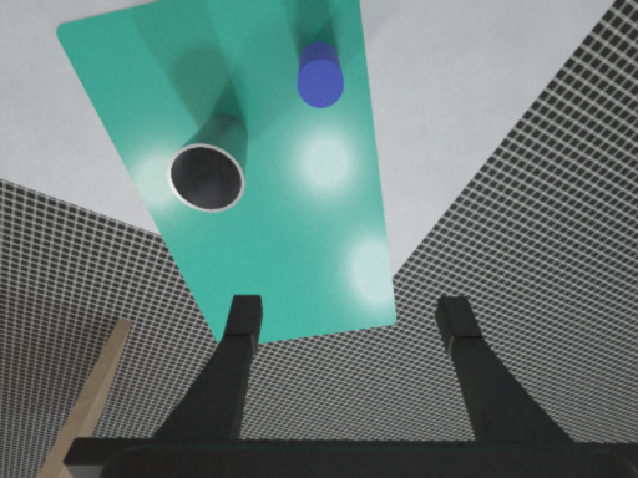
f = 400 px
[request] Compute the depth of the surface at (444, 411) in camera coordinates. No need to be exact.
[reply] Roughly 223 centimeters.
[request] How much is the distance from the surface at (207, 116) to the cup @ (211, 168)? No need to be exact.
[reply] approx 6 centimeters
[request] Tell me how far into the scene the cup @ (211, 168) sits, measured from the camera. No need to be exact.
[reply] Roughly 44 centimeters from the viewpoint.
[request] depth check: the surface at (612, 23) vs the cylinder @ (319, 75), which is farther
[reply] The surface at (612, 23) is deeper.
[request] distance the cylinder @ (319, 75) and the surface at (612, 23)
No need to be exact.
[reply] Looks like 118 centimeters.
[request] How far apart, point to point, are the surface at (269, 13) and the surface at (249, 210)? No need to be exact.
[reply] About 23 centimeters apart.
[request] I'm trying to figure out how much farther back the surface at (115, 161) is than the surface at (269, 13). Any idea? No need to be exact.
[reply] Depth difference is 9 centimeters.
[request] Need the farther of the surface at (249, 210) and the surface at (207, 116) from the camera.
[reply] I think the surface at (249, 210).
